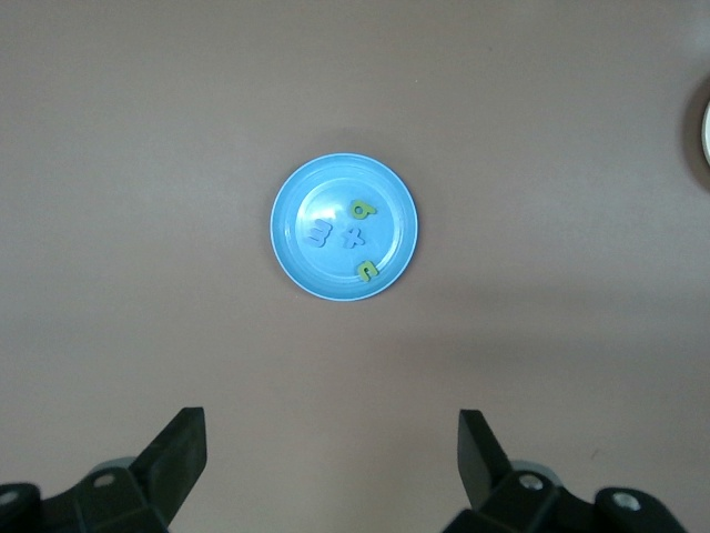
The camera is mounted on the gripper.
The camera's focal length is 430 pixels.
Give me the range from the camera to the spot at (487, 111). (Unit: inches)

Roughly 23.3 inches.

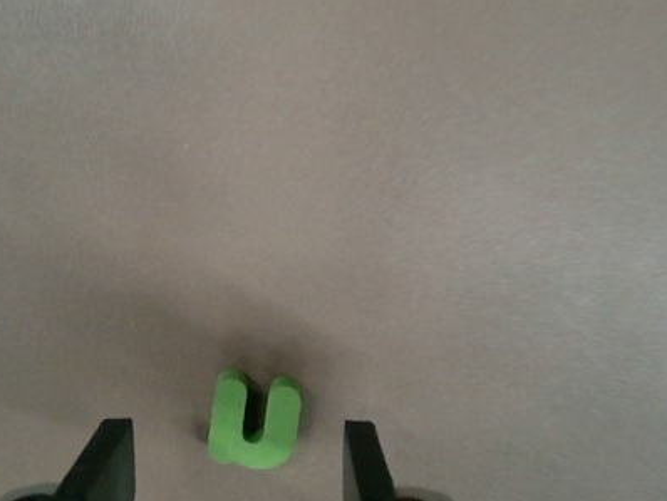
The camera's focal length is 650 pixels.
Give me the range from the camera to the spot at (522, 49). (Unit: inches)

Roughly 6.7 inches.

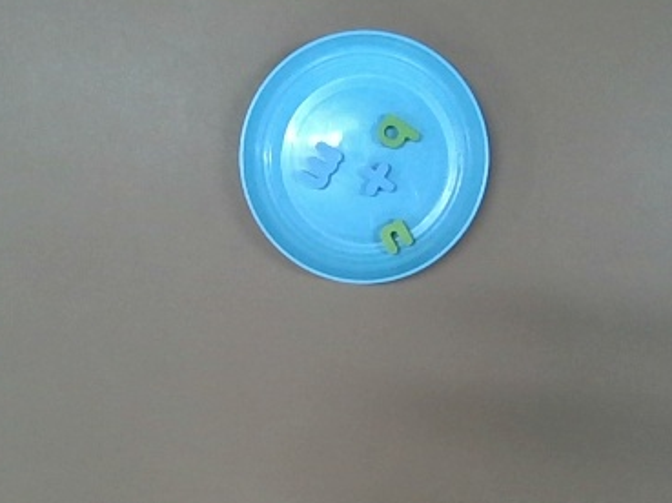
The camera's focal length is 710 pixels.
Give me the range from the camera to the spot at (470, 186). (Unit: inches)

Roughly 22.7 inches.

